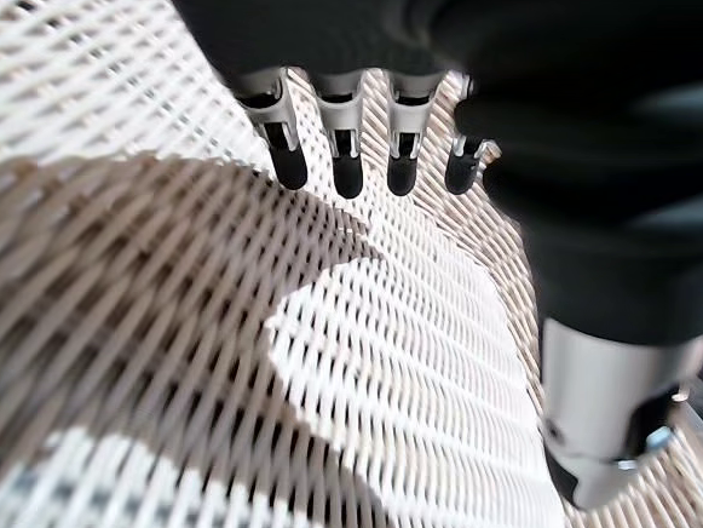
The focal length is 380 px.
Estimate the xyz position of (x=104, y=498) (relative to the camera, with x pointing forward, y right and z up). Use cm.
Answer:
(7.0, -4.8, -4.5)

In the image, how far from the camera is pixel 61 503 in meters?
0.066

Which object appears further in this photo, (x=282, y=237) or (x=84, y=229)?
(x=282, y=237)

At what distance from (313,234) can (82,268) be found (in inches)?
3.41

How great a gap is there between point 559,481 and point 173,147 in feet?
0.482

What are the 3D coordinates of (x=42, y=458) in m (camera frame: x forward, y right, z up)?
(0.068, -0.057, -0.036)

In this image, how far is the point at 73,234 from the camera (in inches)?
3.67

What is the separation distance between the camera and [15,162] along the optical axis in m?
0.093

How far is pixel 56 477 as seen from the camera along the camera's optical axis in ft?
0.221

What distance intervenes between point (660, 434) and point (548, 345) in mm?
25

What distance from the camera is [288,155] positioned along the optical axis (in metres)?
0.131

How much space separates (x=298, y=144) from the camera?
13.0 cm

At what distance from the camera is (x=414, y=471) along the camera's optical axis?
12.9cm

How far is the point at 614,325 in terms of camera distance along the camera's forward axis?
5.6 centimetres

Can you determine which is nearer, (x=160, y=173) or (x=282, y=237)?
(x=160, y=173)

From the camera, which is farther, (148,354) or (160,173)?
(160,173)

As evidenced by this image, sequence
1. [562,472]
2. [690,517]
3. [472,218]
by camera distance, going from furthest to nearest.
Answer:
1. [472,218]
2. [690,517]
3. [562,472]

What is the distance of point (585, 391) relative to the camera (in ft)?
0.215

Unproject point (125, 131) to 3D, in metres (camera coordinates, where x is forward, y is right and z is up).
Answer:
(0.120, -0.069, 0.040)

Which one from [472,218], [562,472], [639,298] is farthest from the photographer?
[472,218]

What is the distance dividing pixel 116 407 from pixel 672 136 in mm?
104

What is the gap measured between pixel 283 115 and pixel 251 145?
0.172 feet

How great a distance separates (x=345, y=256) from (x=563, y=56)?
5.04 inches
